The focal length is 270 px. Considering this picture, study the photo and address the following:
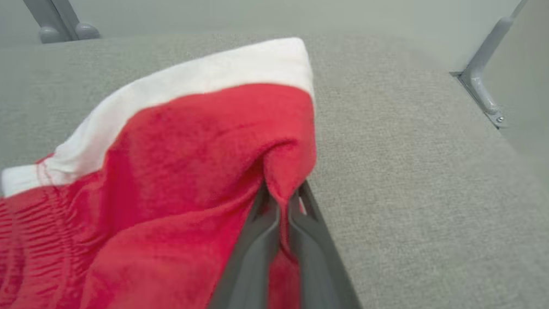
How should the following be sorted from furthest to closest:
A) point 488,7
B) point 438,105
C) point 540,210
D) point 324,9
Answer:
point 488,7
point 324,9
point 438,105
point 540,210

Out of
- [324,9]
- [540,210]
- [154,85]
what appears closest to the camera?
[154,85]

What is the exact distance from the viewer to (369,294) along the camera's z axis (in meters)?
0.139

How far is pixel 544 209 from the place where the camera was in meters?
0.186

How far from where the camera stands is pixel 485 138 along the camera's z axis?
0.222 m

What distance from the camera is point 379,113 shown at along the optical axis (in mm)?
220

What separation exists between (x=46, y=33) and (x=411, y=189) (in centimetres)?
67.4

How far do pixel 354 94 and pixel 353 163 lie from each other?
0.074m

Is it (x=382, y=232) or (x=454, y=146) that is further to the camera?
(x=454, y=146)

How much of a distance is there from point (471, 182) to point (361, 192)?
8.6cm

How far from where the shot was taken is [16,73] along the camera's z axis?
0.219m

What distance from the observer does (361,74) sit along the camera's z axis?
0.252 meters

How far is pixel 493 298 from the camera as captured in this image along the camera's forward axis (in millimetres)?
145

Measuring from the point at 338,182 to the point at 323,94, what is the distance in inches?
3.31

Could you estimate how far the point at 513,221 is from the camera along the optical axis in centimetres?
17.5

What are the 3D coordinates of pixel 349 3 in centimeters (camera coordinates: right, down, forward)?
(16.2, -32.4, 58.1)

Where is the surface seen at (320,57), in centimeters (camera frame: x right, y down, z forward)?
(4.4, -9.3, 26.2)

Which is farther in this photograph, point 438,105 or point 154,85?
point 438,105

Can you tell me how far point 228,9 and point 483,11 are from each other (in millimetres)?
616

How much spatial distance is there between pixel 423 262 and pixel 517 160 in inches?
5.47

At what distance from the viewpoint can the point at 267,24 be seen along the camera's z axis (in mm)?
583

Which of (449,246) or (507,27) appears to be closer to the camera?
(449,246)

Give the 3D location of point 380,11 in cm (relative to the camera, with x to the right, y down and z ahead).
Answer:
(23.9, -32.2, 60.8)
